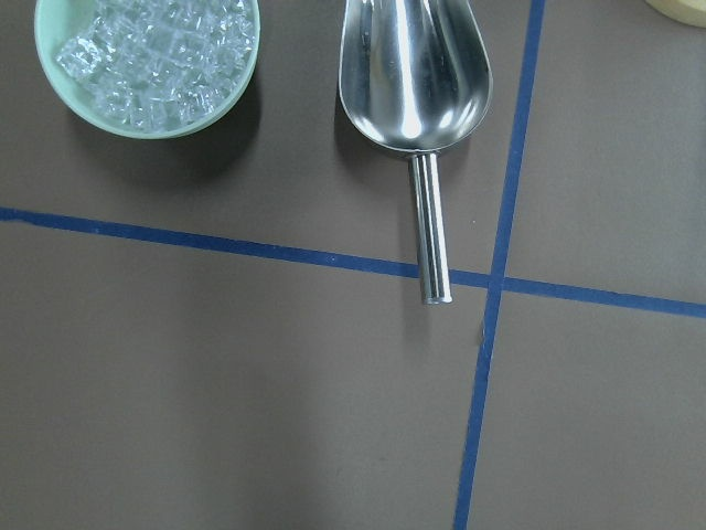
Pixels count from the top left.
The scene depth at the point at x=418, y=43 is thirty-five centimetres.
The real-world distance between the point at x=541, y=390 and the point at x=515, y=163 is approximately seventeen centimetres.
The depth of the point at x=218, y=498 is thirty-seven centimetres.
Relative to the camera, the point at x=56, y=495 sits at a depth of thirty-seven centimetres.
Measured from the camera, the point at x=515, y=163 is thirty-seven centimetres away.
